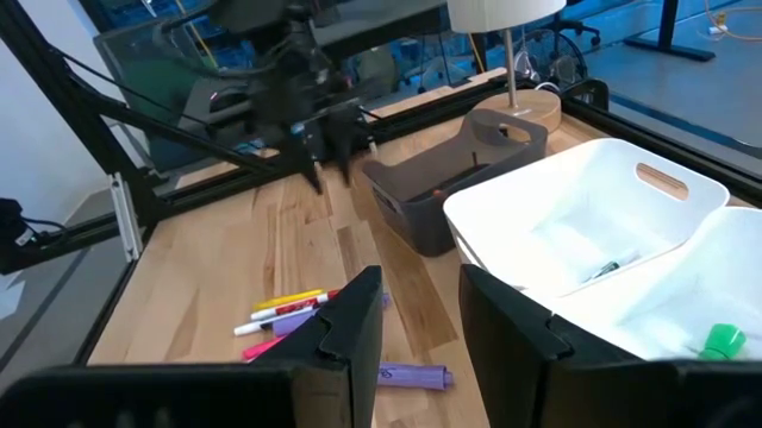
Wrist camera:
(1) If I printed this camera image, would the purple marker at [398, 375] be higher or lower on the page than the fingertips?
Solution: The purple marker at [398, 375] is lower in the camera image.
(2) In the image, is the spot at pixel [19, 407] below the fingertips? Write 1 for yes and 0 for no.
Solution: 1.
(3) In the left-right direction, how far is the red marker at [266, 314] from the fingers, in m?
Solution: My estimate is 0.143 m to the left.
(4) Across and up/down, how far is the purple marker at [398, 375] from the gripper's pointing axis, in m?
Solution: Go 0.003 m to the left and 0.177 m down.
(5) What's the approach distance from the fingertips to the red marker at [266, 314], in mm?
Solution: The red marker at [266, 314]: 256 mm.
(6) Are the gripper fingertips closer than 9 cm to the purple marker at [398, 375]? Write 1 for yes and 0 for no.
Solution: 0
